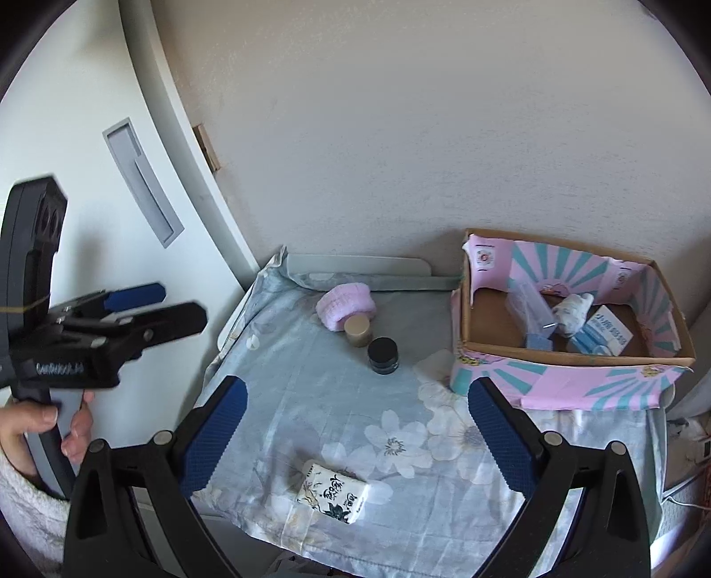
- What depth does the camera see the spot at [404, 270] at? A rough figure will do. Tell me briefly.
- The distance between the lens and the spot at [404, 270] is 39 centimetres.
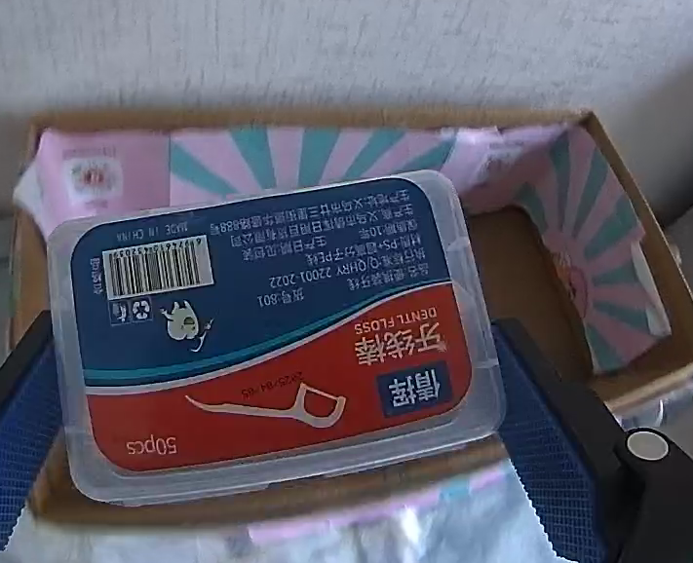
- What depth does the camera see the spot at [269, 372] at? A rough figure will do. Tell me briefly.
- The distance between the lens and the spot at [269, 372] is 10 centimetres.
